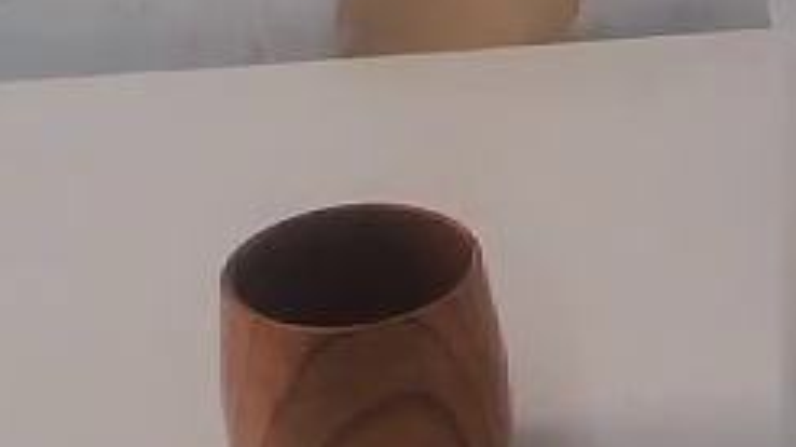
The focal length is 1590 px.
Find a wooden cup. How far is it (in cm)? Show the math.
Position in the image: (360, 328)
Edges: (224, 391), (505, 379)
Apparent size = √((505 - 224)² + (391 - 379)²) = 281 px
Real size ≈ 6.9 cm
Depth = focal length × real size / apparent size = 1590 × 6.9 / 281 = 39.0 cm
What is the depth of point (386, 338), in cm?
37.0
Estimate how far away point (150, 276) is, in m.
0.552
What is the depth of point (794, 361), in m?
0.419
